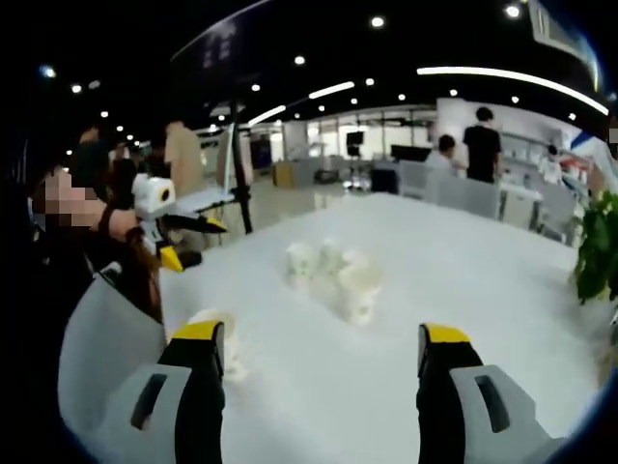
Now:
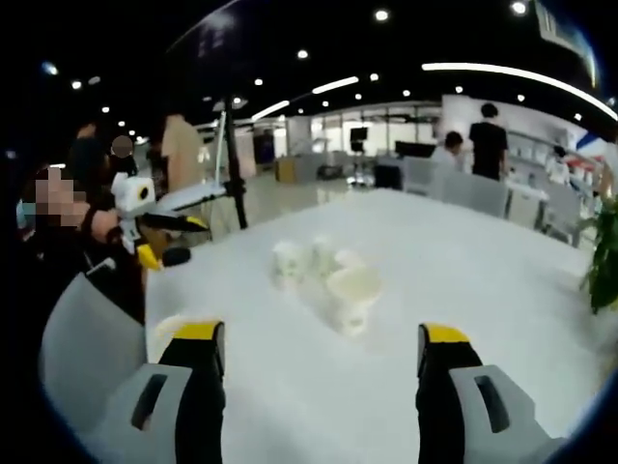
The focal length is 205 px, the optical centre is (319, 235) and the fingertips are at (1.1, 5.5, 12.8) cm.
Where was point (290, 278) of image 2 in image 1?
[302, 277]
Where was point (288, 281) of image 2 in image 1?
[300, 280]
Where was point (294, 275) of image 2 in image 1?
[306, 274]
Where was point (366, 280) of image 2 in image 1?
[371, 275]
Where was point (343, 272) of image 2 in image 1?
[349, 269]
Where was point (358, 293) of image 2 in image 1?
[364, 285]
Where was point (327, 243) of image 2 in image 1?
[335, 244]
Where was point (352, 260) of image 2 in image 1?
[358, 259]
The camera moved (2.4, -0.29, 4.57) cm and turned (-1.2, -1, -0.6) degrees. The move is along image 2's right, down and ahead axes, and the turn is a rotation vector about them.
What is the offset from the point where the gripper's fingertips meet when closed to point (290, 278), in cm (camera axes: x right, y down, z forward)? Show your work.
In image 1: (302, 277)
Lens distortion: small
Corrected for the turn = (302, 277) rotated by (1.2, 1, 0.6) degrees = (305, 272)
Disparity in x = 305 - 290 = 15 px
Pixels from centre = 305 - 319 = -14 px
Depth = (focal length * move right - pixels from centre * move ahead) / disparity = (205 * 2.4 - (-14) * 4.57) / 15 = (492 - (-63.98)) / 15 = 555.98 / 15 = 37.1 cm
Right of the camera ~ -5.5 cm
Down from the camera ~ 8.1 cm
Offset = (right, down, depth) - fingertips = (-5.5, 8.1, 37.1) - (1.1, 5.5, 12.8) = (-6.6, 2.6, 24.3) cm
Between the fingers? no
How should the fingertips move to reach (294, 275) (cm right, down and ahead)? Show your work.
In image 1: (306, 274)
Lens distortion: small
Corrected for the turn = (306, 274) rotated by (1.2, 1, 0.6) degrees = (309, 269)
Disparity in x = 309 - 294 = 15 px
Pixels from centre = 309 - 319 = -10 px
Depth = (focal length * move right - pixels from centre * move ahead) / disparity = (205 * 2.4 - (-10) * 4.57) / 15 = (492 - (-45.7)) / 15 = 537.7 / 15 = 35.8 cm
Right of the camera ~ -4.4 cm
Down from the camera ~ 7.3 cm
Offset = (right, down, depth) - fingertips = (-4.4, 7.3, 35.8) - (1.1, 5.5, 12.8) = (-5.5, 1.8, 23.0) cm
Between the fingers? no
